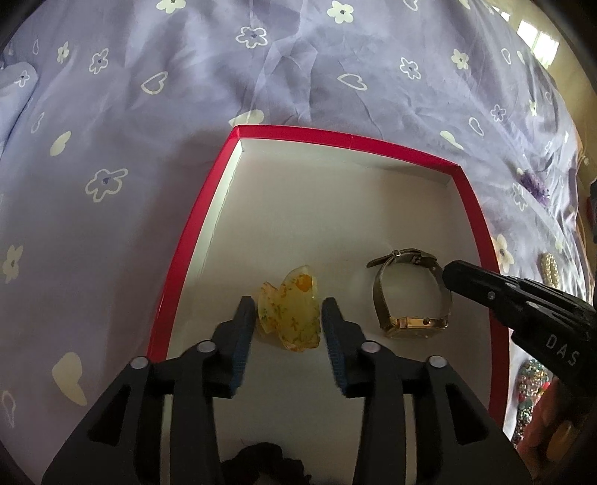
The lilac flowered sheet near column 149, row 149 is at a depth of 16.7 cm.
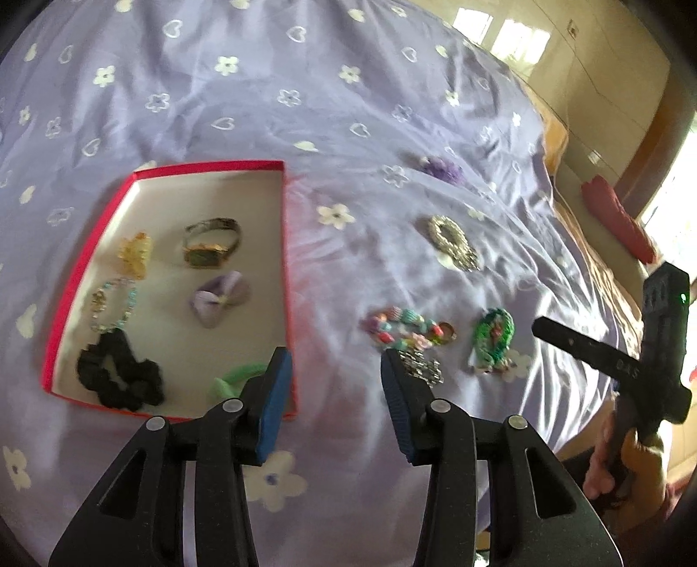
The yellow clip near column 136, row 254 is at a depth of 19.5 cm.
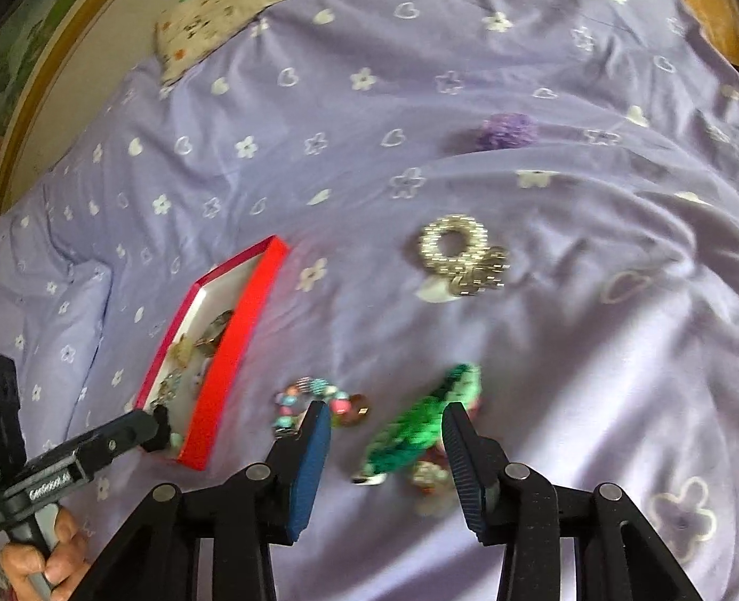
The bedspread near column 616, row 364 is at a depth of 12.6 cm.
